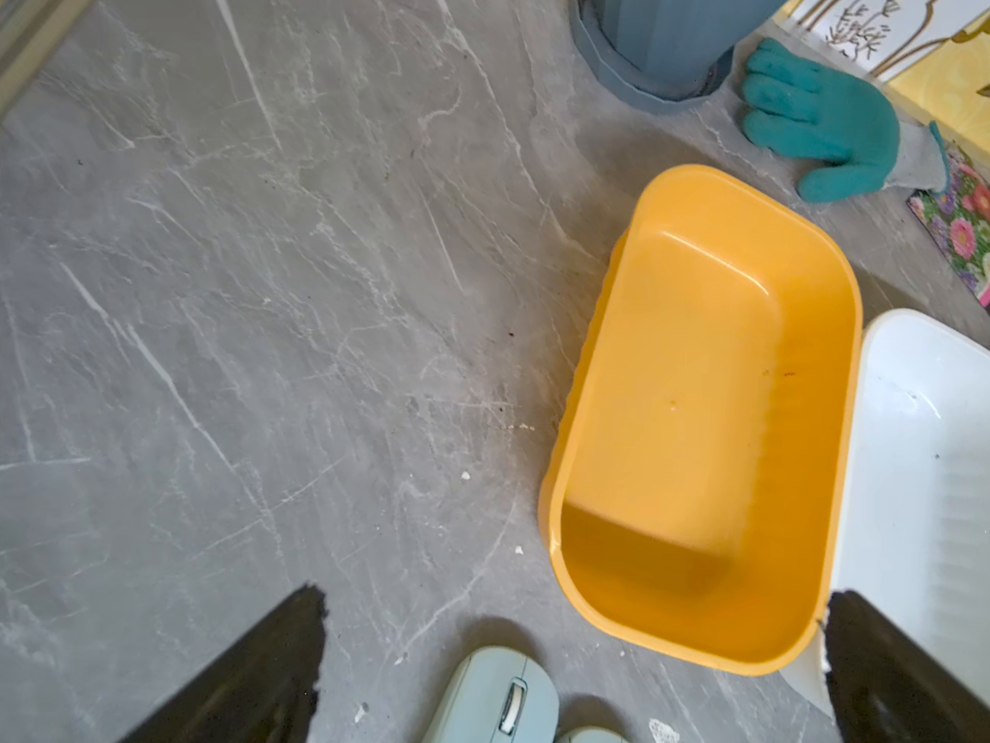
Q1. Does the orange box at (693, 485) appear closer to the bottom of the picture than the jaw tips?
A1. Nope.

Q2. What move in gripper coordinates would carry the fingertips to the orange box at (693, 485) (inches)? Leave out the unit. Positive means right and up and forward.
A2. 3.2, -5.7, 7.5

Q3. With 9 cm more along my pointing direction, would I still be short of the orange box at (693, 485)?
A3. Yep.

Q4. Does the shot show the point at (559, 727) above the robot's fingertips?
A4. Nope.

